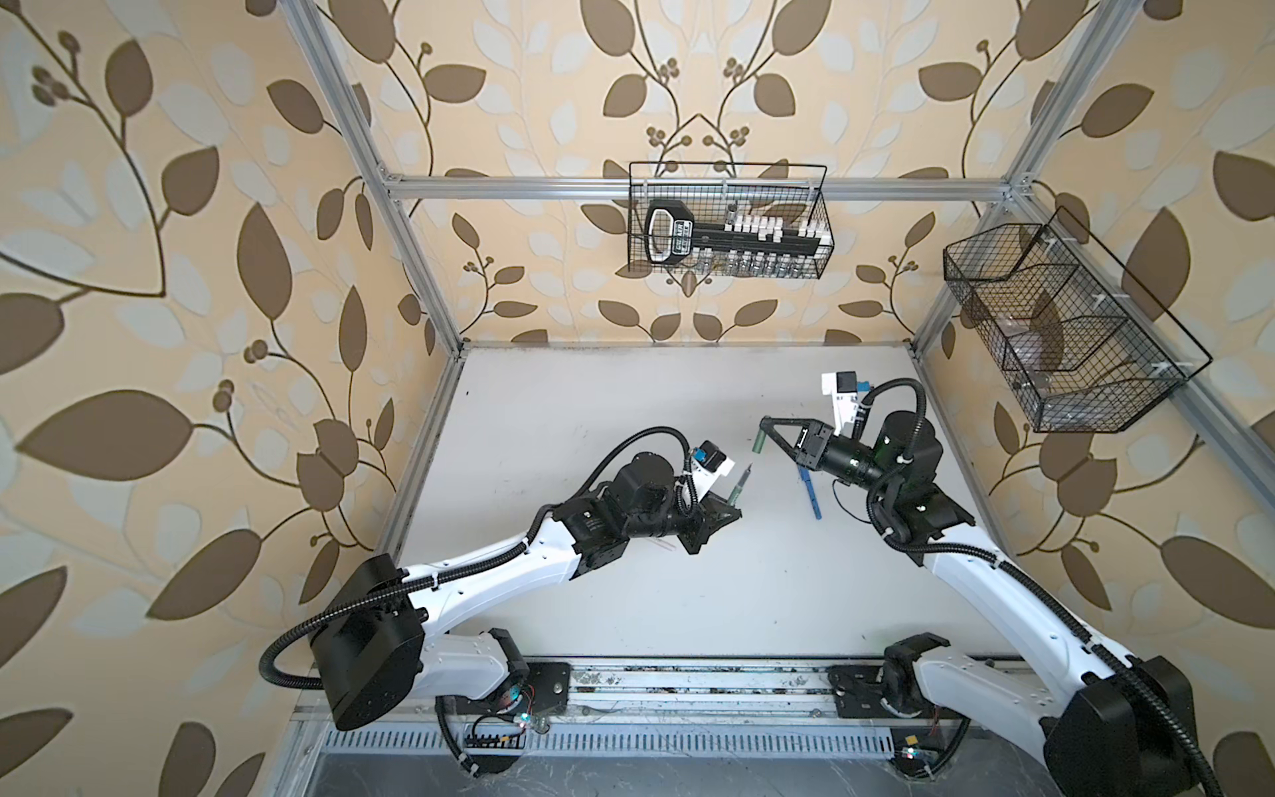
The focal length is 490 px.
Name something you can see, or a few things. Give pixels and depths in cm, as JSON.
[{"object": "side wire basket", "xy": [1076, 364], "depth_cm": 75.5}, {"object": "black tool with sockets", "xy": [749, 244], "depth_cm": 84.3}, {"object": "back wire basket", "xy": [730, 234], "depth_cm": 84.0}]
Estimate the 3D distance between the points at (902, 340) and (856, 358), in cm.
14.3
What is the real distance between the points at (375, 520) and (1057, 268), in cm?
129.0
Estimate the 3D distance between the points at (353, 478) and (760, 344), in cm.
92.6
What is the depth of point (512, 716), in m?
0.719
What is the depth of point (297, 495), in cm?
75.0
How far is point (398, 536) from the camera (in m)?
0.940
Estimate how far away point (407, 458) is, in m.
1.078
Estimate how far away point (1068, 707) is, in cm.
42.8
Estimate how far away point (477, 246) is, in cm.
105.1
